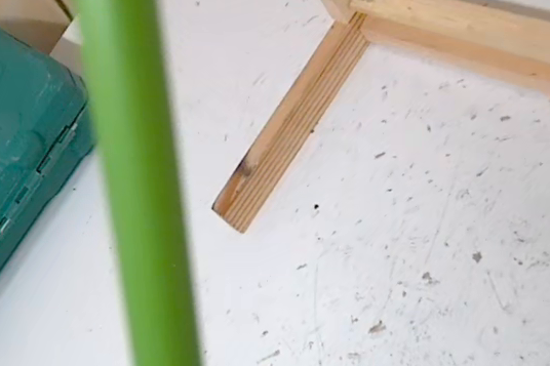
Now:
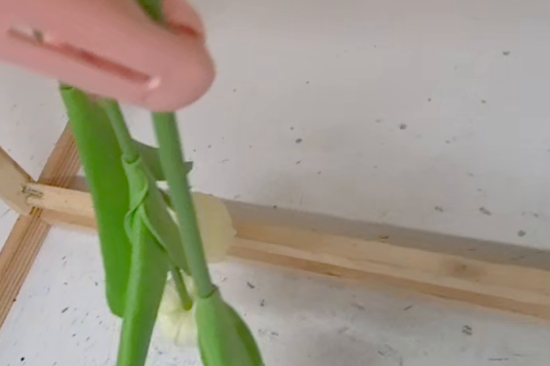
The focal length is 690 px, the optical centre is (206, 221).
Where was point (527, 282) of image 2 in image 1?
out of view
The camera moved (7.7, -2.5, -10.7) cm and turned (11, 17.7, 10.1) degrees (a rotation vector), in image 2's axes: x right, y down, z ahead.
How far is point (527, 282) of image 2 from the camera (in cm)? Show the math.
Match in image 1: out of view, so can't triangulate
Estimated depth: about 33.4 cm
